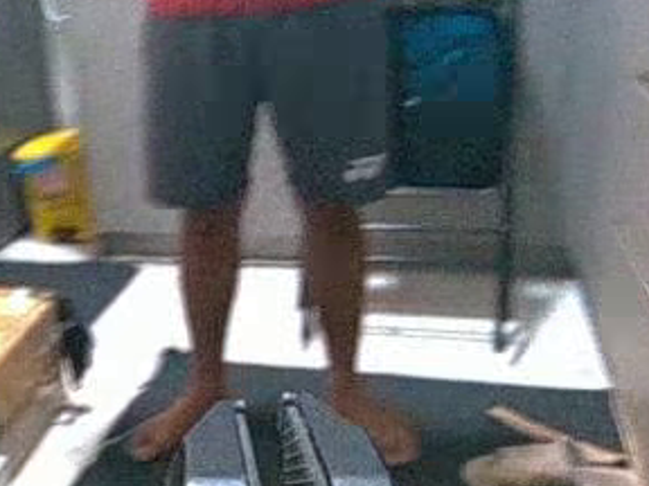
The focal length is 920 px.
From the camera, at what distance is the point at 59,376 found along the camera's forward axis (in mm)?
1534

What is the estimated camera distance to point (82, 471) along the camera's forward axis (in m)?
1.40

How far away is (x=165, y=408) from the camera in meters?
1.57

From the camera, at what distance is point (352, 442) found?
0.302 ft

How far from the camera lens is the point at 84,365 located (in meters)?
1.54

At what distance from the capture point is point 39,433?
4.773 feet
